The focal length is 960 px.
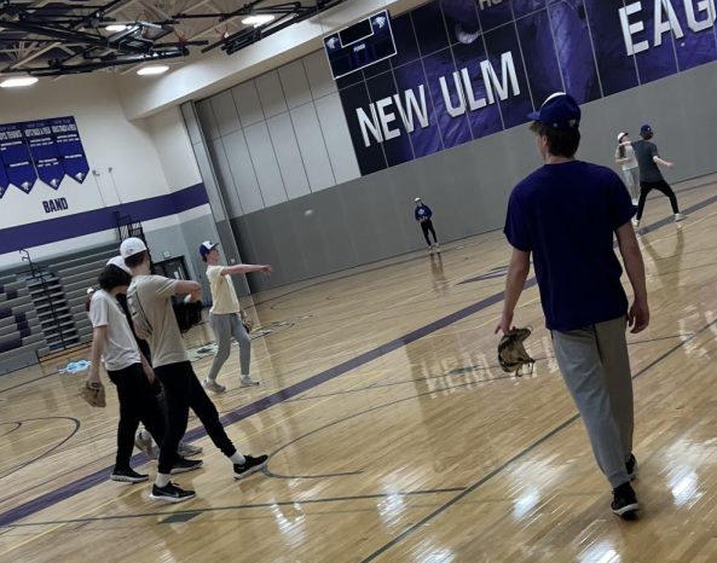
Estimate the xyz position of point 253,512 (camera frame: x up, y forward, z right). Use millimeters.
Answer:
(-1487, 6283, -679)

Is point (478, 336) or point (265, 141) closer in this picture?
point (478, 336)

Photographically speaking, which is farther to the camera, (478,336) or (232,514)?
(478,336)

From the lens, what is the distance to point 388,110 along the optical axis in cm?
2871

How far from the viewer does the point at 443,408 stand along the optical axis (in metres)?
7.61

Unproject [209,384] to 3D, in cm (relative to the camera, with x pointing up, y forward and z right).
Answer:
(-124, 1165, -179)

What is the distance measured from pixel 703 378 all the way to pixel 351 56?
17.6 meters

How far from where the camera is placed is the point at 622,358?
443 cm

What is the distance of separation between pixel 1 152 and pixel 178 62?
622cm

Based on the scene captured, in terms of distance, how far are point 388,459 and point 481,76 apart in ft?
70.7

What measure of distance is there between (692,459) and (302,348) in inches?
373

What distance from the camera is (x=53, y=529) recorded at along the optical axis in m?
7.32

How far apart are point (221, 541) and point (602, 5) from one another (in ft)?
70.3

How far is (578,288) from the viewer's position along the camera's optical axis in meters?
4.30

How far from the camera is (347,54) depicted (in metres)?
22.8

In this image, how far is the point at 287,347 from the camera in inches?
584

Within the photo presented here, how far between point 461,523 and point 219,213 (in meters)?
28.2

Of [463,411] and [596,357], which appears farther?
[463,411]

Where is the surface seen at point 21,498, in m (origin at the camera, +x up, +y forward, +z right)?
(-1.98, 8.85, -3.08)

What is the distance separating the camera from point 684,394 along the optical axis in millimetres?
6095

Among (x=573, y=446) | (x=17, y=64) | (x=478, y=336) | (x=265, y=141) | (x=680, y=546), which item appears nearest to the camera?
(x=680, y=546)

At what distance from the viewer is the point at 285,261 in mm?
32178

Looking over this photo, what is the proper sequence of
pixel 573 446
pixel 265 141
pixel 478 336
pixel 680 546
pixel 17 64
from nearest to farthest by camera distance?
pixel 680 546, pixel 573 446, pixel 478 336, pixel 17 64, pixel 265 141
